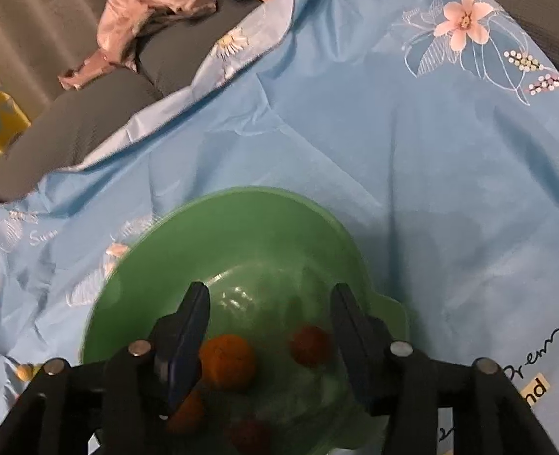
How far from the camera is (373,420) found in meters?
0.099

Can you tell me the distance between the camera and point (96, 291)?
30.5 centimetres

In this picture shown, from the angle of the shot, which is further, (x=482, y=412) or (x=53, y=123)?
(x=53, y=123)

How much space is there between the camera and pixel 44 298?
1.142 ft

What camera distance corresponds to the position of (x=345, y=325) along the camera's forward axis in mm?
95

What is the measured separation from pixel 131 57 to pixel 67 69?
0.495 meters

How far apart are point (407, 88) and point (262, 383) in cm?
38.2

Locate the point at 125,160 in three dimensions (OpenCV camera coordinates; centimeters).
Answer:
(-29.4, -12.7, 51.6)

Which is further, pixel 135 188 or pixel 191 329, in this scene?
pixel 135 188

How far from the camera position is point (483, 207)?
0.699ft

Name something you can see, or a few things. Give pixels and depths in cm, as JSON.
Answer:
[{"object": "orange fruit", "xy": [229, 360], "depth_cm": 18.0}, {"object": "bowl", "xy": [251, 212], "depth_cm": 21.6}]

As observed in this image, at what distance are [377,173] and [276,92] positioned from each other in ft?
0.775

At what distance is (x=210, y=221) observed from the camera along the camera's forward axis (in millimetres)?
228

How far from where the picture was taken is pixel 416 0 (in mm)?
366

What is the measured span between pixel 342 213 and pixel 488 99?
236 mm

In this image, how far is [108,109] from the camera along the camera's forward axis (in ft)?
1.586

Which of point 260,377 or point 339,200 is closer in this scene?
point 260,377

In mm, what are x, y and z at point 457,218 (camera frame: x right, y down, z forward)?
(146, -6, 218)
